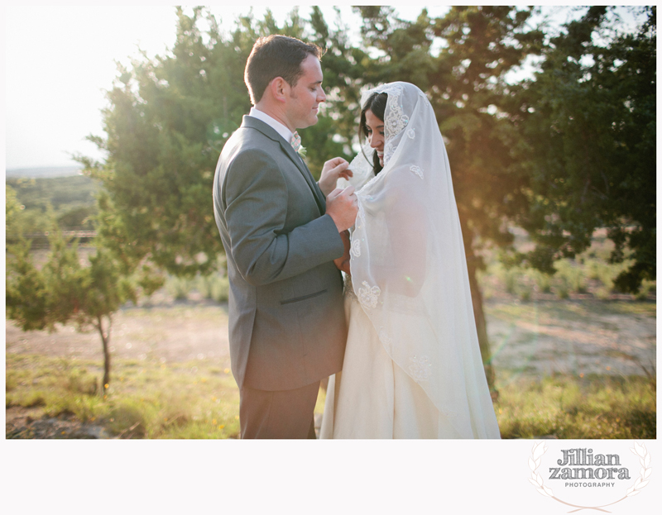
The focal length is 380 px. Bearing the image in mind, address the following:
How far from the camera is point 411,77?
11.8 feet

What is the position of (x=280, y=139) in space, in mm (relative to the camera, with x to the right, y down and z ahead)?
(-216, -502, 1613)

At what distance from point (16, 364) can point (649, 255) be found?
20.2ft

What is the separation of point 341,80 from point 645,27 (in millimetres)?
2488

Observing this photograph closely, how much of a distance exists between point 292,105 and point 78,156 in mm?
2857

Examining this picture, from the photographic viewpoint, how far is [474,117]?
3682 mm

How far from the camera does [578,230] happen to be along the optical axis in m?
3.37

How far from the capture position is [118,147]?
137 inches

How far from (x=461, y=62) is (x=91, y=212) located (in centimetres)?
440

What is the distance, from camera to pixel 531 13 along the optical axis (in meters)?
3.46

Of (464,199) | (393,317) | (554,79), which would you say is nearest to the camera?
(393,317)

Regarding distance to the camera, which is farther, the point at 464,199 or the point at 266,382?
the point at 464,199

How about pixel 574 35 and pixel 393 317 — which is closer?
pixel 393 317

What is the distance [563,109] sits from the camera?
316cm

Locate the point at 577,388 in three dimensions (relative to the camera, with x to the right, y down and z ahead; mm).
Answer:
(2871, 1525, 4438)

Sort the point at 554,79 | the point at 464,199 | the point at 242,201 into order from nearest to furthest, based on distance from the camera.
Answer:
the point at 242,201
the point at 554,79
the point at 464,199

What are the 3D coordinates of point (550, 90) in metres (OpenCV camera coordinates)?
(1.86, -1.42, 3.23)

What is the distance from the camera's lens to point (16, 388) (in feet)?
12.3

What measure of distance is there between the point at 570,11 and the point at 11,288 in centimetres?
584

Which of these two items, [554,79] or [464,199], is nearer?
[554,79]

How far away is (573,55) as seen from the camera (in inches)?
129

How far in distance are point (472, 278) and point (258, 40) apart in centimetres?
351

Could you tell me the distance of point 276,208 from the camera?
1415 mm
